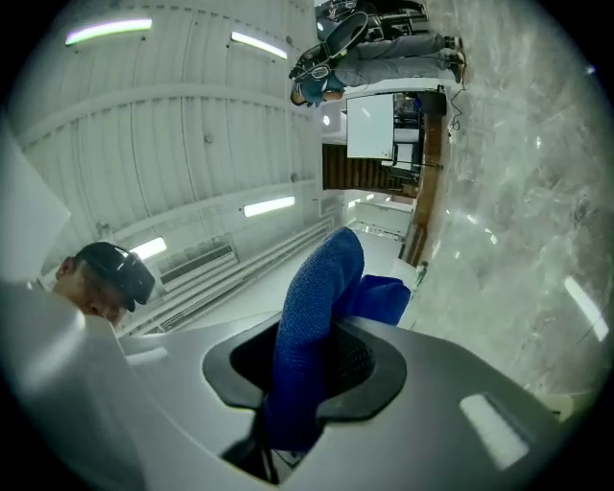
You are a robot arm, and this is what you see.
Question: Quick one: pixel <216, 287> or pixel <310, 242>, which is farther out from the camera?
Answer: Pixel <310, 242>

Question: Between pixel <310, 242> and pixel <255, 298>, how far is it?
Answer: 1.99 meters

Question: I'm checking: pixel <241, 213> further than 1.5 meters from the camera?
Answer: Yes

